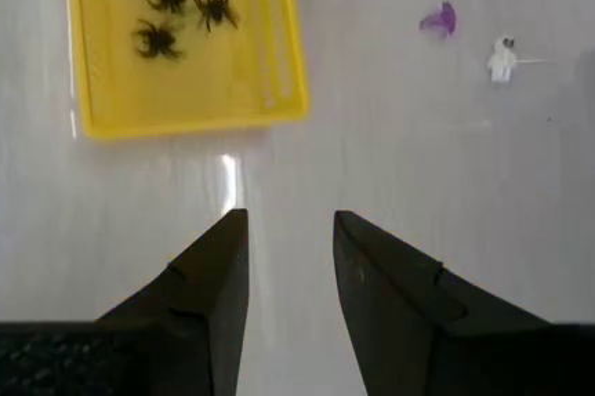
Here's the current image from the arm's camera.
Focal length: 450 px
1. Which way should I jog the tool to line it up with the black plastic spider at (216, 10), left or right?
left
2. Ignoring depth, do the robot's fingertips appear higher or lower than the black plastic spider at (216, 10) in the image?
lower
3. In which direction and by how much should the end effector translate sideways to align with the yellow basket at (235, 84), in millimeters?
left by 21 mm
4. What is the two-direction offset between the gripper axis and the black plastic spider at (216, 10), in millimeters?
left by 34 mm, then up by 44 mm
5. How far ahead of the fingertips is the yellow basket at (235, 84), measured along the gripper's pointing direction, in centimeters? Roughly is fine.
18 cm
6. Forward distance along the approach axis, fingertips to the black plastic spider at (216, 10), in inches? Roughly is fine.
8 in
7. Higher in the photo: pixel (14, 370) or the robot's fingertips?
the robot's fingertips
